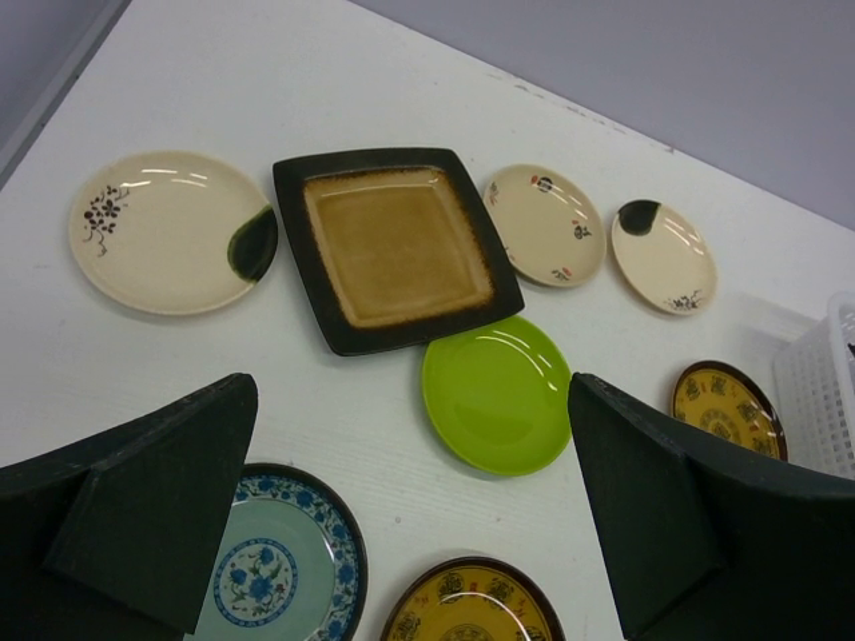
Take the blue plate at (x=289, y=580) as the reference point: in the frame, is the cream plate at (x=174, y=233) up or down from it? Up
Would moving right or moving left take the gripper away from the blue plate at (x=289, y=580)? Right
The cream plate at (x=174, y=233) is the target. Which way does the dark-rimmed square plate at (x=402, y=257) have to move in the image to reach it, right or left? Left
